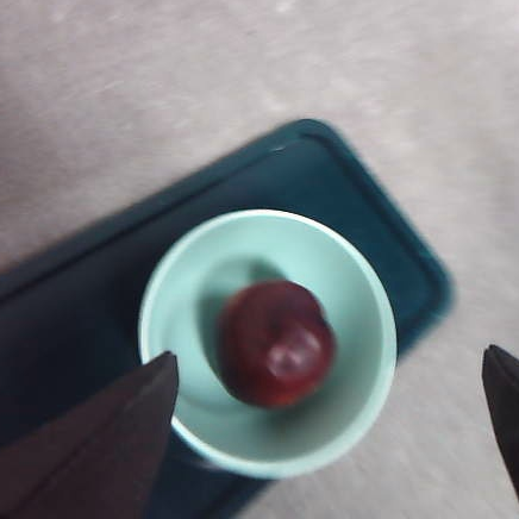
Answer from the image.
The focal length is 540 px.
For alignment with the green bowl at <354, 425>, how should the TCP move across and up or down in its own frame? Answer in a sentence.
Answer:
Jog 0.009m to the right and 0.106m down.
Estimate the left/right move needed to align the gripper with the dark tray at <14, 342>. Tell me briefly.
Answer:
Just about 0.156m to the left.
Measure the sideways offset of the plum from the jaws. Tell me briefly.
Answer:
About 0.027m to the left.
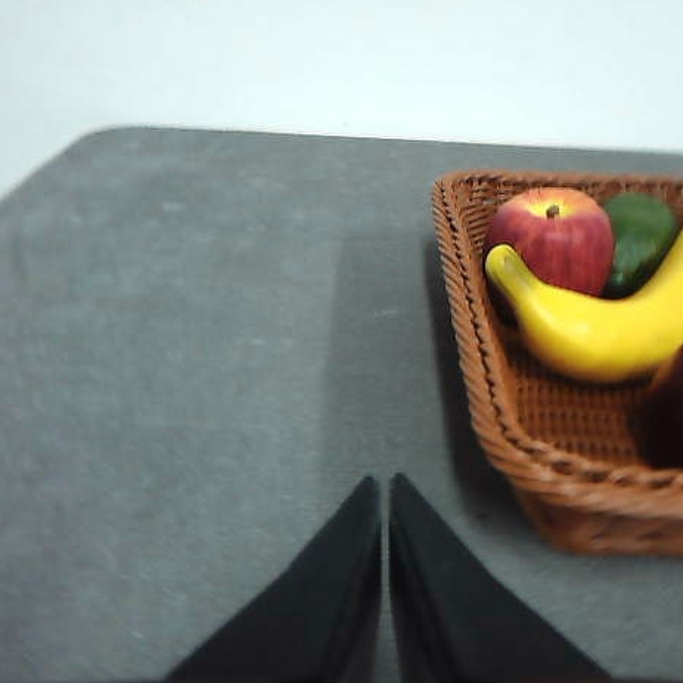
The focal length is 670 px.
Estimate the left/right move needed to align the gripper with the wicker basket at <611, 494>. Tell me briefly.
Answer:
Just about 0.068m to the right.
